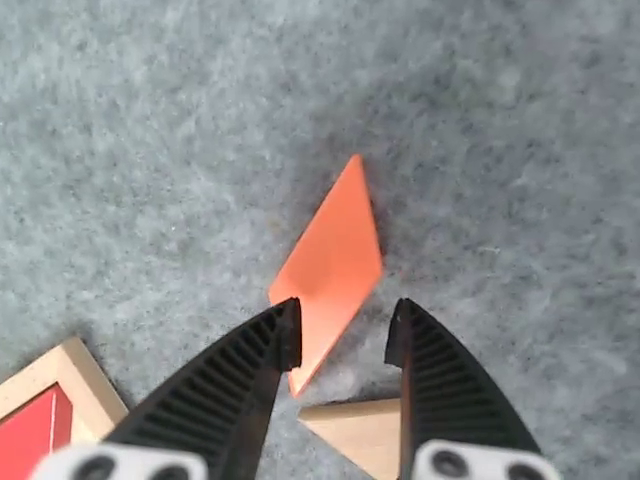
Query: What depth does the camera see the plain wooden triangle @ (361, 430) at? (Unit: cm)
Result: 14.0
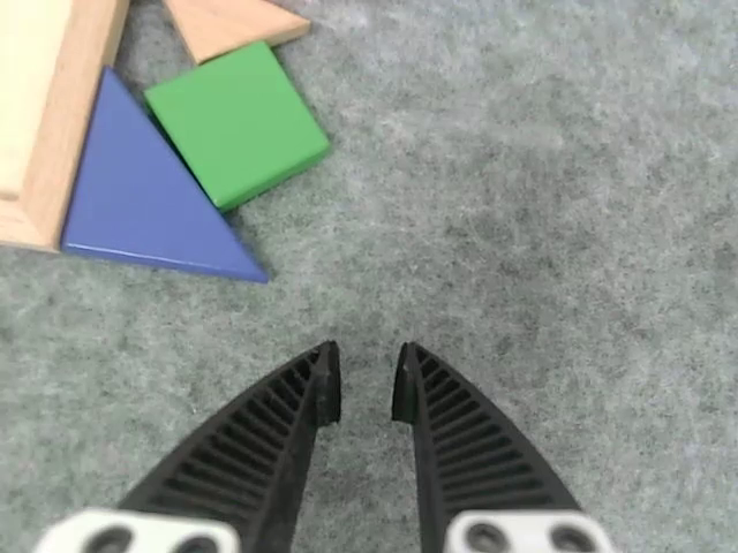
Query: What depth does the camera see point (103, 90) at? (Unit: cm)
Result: 13.0
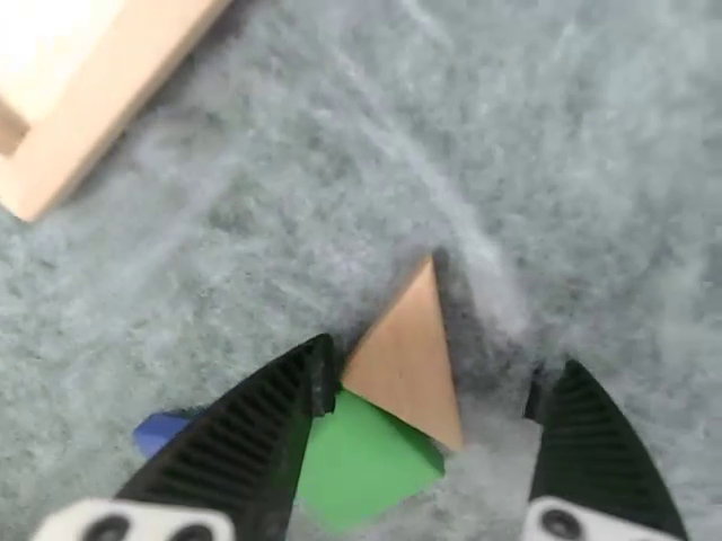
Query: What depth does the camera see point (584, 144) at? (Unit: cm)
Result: 9.5
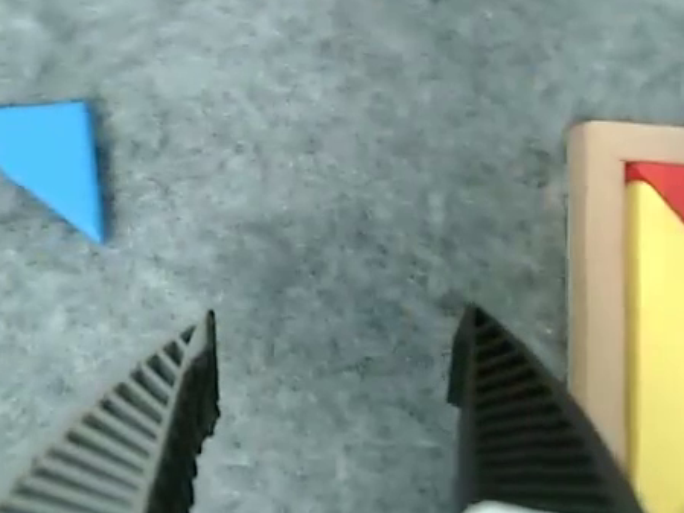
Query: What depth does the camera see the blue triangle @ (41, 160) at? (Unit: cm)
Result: 14.8
